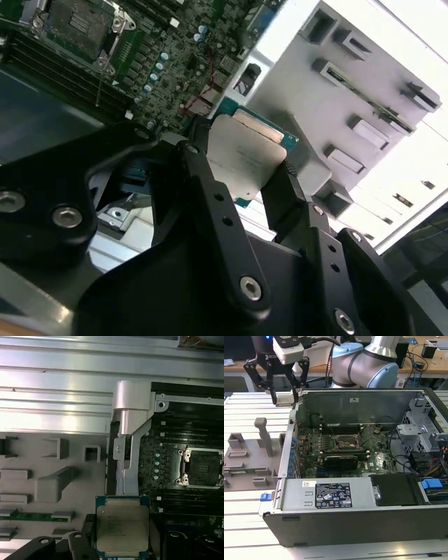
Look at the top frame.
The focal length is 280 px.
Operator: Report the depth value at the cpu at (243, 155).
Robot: Approximately 0.147 metres
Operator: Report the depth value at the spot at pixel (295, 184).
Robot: Approximately 0.138 metres
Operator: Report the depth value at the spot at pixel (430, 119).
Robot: Approximately 0.359 metres
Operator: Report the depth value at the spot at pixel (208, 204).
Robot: Approximately 0.083 metres
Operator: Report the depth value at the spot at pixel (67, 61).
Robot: Approximately 0.308 metres
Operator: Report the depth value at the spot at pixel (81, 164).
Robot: Approximately 0.080 metres
